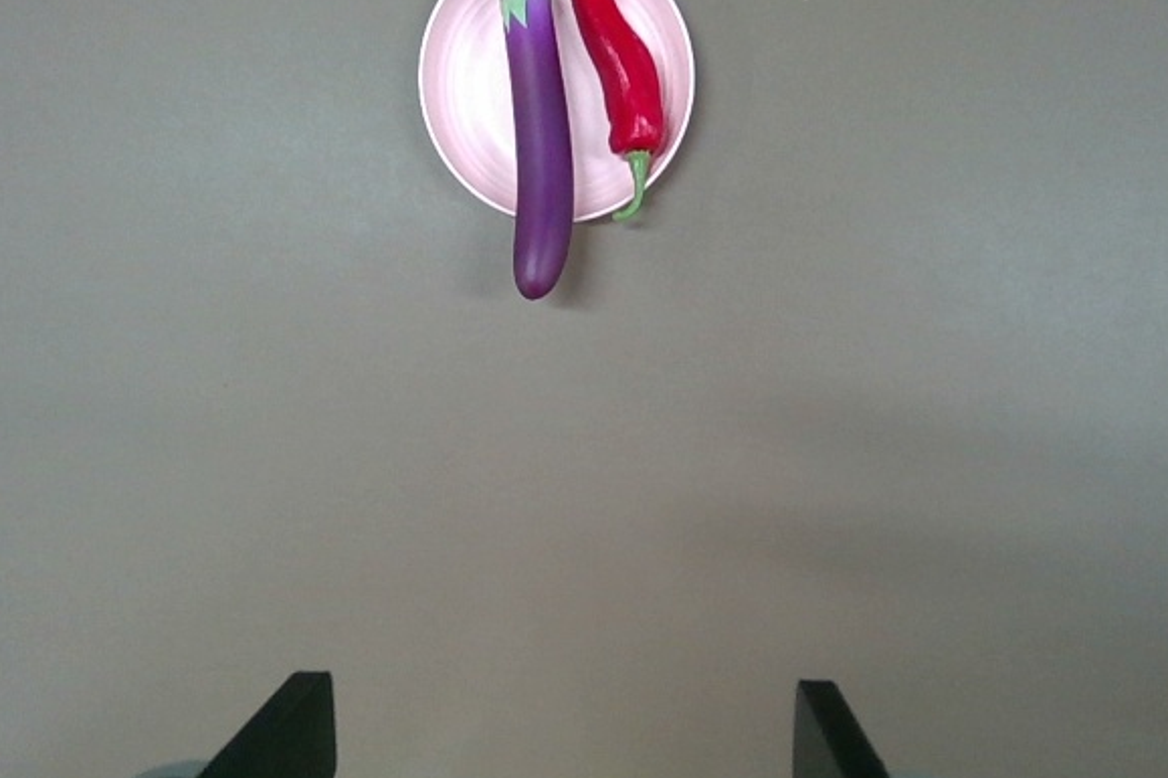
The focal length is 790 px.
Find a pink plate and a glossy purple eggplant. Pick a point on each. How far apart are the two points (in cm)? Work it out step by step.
Pink plate: at (467, 106), depth ~ 58.1 cm
Glossy purple eggplant: at (542, 136), depth ~ 53.1 cm
Difference in the image plane ~ 7.4 cm
Depth difference = 58.1 - 53.1 = 5.0 cm
Straight-line distance = sqrt(difference in the image plane**2 + depth difference**2) = sqrt(7.4**2 + 5.0**2) = 8.9 cm
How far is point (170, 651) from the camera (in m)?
0.680
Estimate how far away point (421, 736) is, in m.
0.687
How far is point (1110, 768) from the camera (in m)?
0.673
